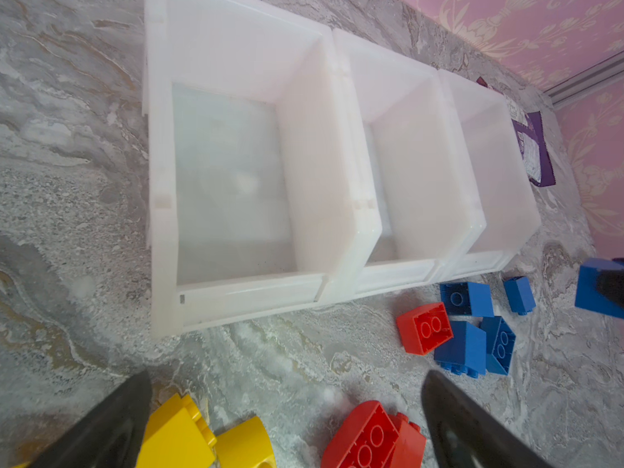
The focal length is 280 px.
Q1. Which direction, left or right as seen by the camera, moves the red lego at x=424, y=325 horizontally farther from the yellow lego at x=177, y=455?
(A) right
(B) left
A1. (A) right

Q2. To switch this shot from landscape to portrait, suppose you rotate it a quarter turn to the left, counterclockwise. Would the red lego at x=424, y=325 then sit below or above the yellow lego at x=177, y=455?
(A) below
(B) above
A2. (B) above

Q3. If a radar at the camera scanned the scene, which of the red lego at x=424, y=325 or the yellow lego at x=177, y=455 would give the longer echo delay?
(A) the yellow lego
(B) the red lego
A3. (B) the red lego

